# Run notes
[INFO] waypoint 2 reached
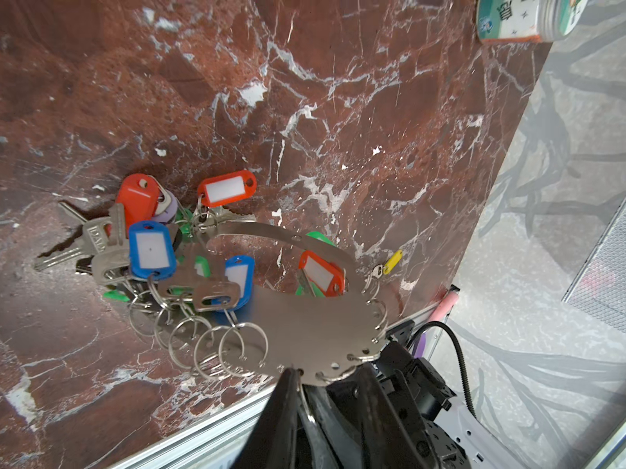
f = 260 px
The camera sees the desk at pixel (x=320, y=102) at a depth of 0.241 meters.
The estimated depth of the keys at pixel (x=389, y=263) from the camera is 0.424 meters.
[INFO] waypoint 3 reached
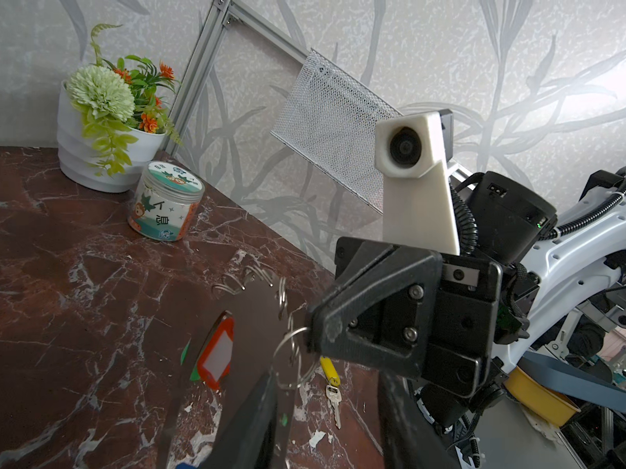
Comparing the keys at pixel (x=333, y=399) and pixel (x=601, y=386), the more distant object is pixel (x=601, y=386).
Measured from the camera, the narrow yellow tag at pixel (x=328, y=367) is 0.400 meters away.
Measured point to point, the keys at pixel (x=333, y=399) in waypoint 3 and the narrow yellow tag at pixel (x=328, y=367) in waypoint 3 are 0.045 meters apart.
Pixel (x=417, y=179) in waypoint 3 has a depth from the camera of 0.154 meters.
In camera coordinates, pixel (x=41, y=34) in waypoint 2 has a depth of 0.140 meters.
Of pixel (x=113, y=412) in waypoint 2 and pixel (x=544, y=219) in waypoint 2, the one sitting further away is pixel (x=544, y=219) in waypoint 2.
